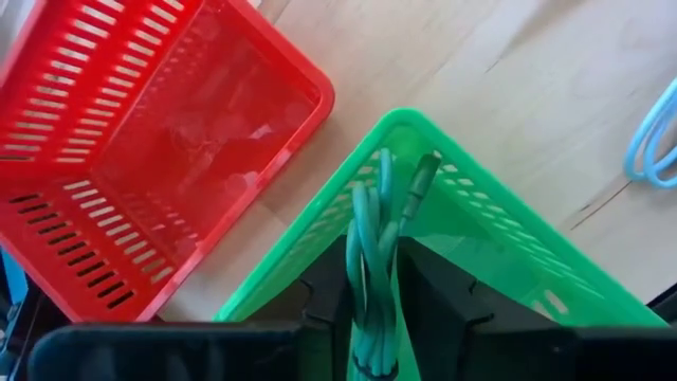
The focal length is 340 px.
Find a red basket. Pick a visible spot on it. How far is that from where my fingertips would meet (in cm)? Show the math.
Where the fingertips would meet: at (372, 253), depth ≈ 11.0 cm
Red basket: at (165, 101), depth ≈ 18.9 cm
Forward = object depth - fingertip depth = 18.9 - 11.0 = 7.9 cm
Right of the fingertips ≈ -10.7 cm
Down from the fingertips ≈ -7.0 cm
Straight-line distance = √(forward² + right² + down²) = √(7.9² + (-10.7)² + (-7.0)²) = 15.0 cm
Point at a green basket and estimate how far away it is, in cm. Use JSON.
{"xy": [530, 275], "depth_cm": 16.7}
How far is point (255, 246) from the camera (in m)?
0.20
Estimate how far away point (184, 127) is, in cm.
19.0
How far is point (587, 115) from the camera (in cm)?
15.1
